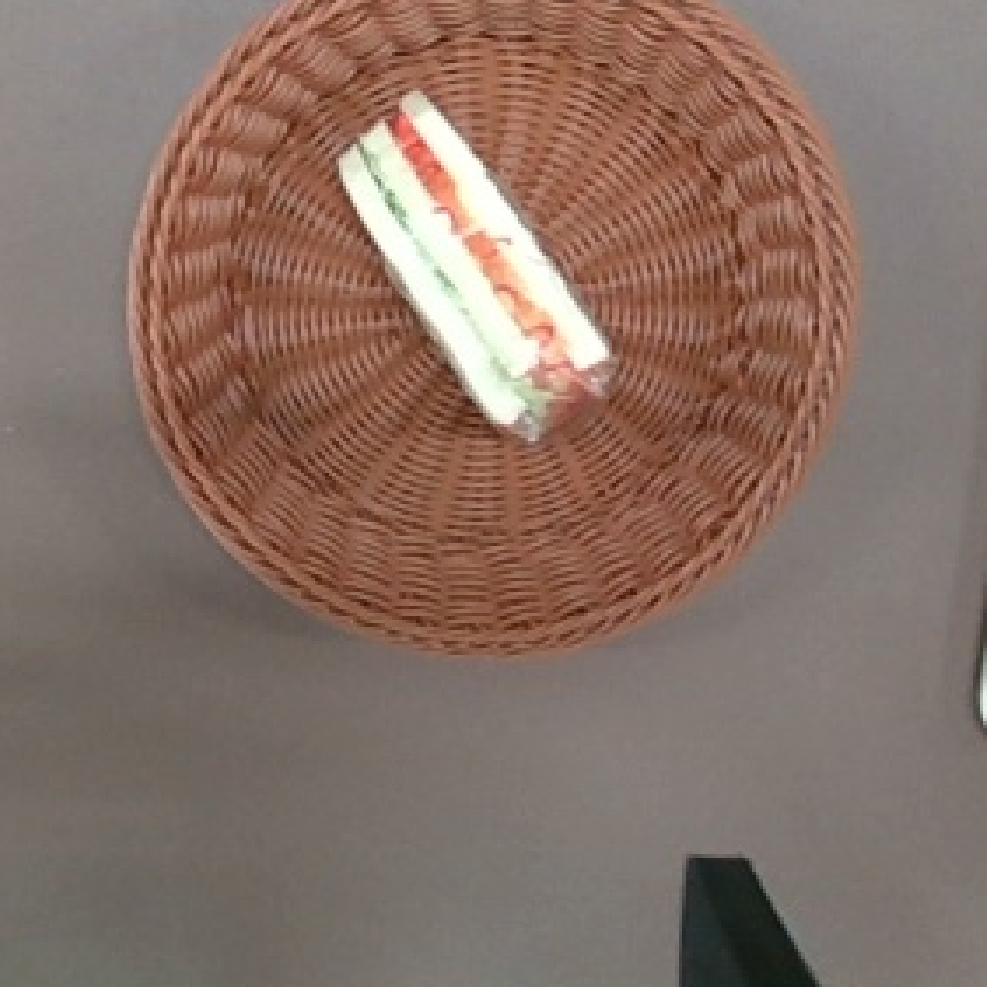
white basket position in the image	not in the image
